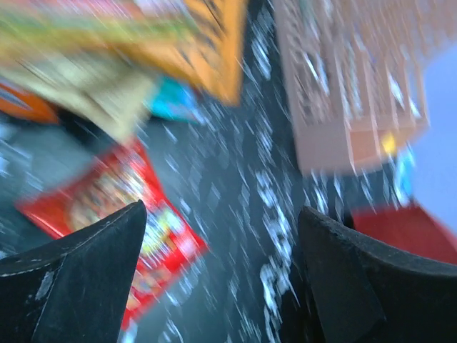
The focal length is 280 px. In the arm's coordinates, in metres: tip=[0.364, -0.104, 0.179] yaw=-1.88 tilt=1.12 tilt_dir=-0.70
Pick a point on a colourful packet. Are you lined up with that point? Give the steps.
Colourful packet: pixel (175, 103)
Spot straight below the gripper: (121, 206)
Gap right in the image: about 0.036 m
Gap up in the image: about 0.103 m
Image right, in the arm's axes = (cos(yaw), sin(yaw)) = (cos(-1.88), sin(-1.88)) = (-0.304, -0.953)
Image up, in the arm's axes = (-sin(yaw), cos(yaw)) = (0.953, -0.304)
Move = gap right * image right + gap up * image up = 0.036 * (-0.304, -0.953) + 0.103 * (0.953, -0.304) = (0.087, -0.066) m
Goal = tip + move = (0.364, -0.104) + (0.087, -0.066) = (0.451, -0.170) m
Distance to move = sqrt(0.087^2 + (-0.066)^2) = 0.109 m
Lined up (within 0.02 m)? 0.109 >= 0.02, so no
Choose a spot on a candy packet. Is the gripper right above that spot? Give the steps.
Candy packet: pixel (123, 178)
Spot straight below the gripper: (121, 206)
Gap right in the image: about -0.009 m
Gap up in the image: about 0.025 m
Image right, in the arm's axes = (cos(yaw), sin(yaw)) = (cos(-1.88), sin(-1.88)) = (-0.304, -0.953)
Image up, in the arm's axes = (-sin(yaw), cos(yaw)) = (0.953, -0.304)
Move = gap right * image right + gap up * image up = -0.009 * (-0.304, -0.953) + 0.025 * (0.953, -0.304) = (0.027, 0.001) m
Goal = tip + move = (0.364, -0.104) + (0.027, 0.001) = (0.391, -0.103) m
Distance to move = sqrt(0.027^2 + 0.001^2) = 0.027 m
Lined up (within 0.02 m)? 0.027 >= 0.02, so no
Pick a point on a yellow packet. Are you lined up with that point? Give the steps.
Yellow packet: pixel (207, 60)
Spot straight below the gripper: (121, 206)
Gap right in the image: about 0.039 m
Gap up in the image: about 0.126 m
Image right, in the arm's axes = (cos(yaw), sin(yaw)) = (cos(-1.88), sin(-1.88)) = (-0.304, -0.953)
Image up, in the arm's axes = (-sin(yaw), cos(yaw)) = (0.953, -0.304)
Move = gap right * image right + gap up * image up = 0.039 * (-0.304, -0.953) + 0.126 * (0.953, -0.304) = (0.108, -0.075) m
Goal = tip + move = (0.364, -0.104) + (0.108, -0.075) = (0.472, -0.179) m
Distance to move = sqrt(0.108^2 + (-0.075)^2) = 0.131 m
Lined up (within 0.02 m)? 0.131 >= 0.02, so no
